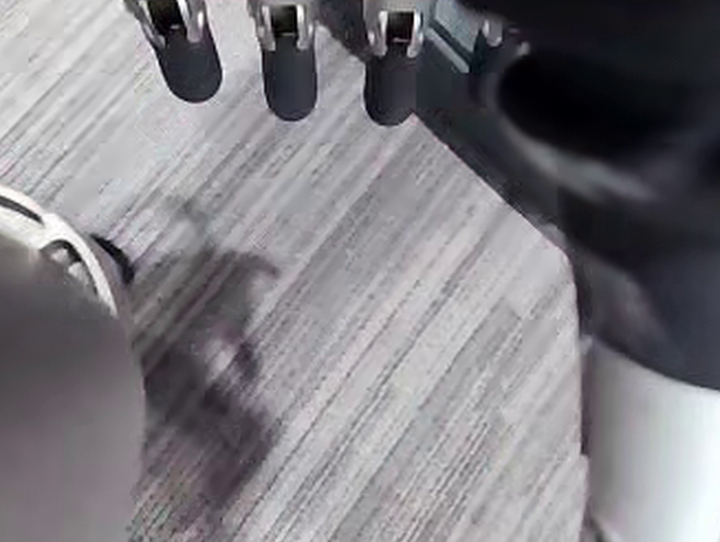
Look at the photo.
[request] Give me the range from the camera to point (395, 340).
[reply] 61.1cm
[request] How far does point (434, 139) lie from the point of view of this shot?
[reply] 63.0cm
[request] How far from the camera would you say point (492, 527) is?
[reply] 62.6cm
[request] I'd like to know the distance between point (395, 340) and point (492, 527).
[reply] 20.0cm
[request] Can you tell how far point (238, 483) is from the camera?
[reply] 57.2cm
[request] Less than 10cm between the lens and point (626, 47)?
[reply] yes
